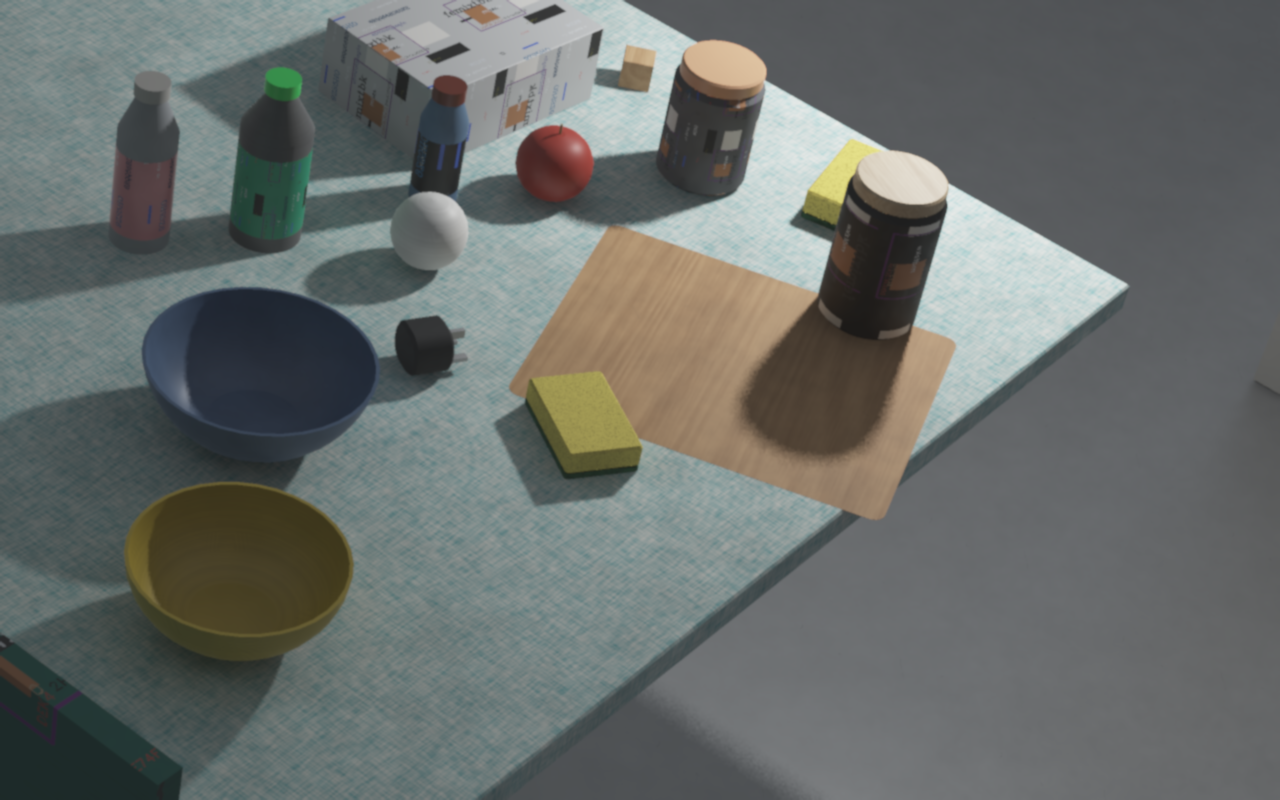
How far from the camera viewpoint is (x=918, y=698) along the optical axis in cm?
324.4

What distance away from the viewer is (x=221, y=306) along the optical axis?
2.424m

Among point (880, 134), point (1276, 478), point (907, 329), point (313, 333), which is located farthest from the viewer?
point (880, 134)

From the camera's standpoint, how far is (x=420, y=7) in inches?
109.19

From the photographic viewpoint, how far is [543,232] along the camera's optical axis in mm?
2672

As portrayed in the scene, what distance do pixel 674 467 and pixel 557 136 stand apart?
380 millimetres

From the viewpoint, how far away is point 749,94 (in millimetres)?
2699

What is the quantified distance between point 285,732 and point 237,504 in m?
0.200

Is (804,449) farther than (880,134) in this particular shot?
No

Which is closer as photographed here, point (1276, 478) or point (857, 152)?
point (857, 152)

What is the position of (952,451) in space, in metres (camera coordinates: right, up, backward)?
(0.371, -0.061, -3.588)

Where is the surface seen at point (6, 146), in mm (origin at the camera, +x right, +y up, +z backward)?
(-551, 220, -2630)

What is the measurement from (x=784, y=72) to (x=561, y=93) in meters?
1.408

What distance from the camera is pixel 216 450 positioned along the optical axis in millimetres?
2323

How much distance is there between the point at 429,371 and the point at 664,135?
400 millimetres

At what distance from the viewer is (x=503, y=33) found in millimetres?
2764

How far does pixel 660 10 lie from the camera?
13.950 ft

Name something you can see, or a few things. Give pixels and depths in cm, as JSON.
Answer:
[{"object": "box", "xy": [466, 42], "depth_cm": 274.1}, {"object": "bowl", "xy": [259, 371], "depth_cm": 243.6}]
